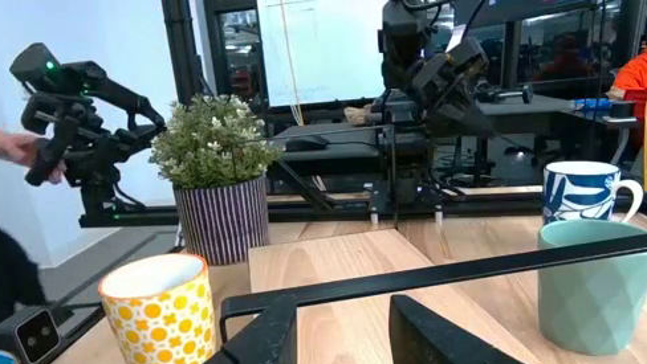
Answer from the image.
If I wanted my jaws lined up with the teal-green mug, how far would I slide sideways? 22 centimetres right
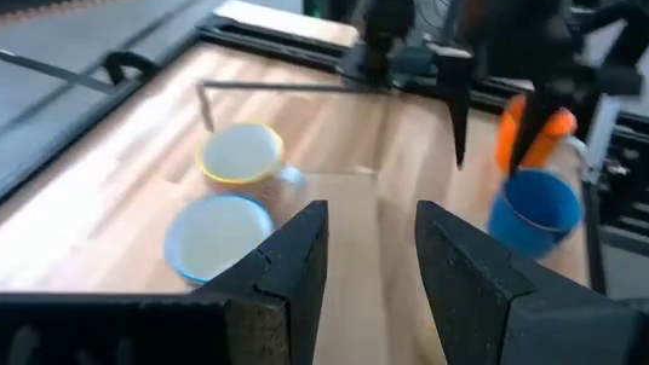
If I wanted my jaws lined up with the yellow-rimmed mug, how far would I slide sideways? 11 centimetres left
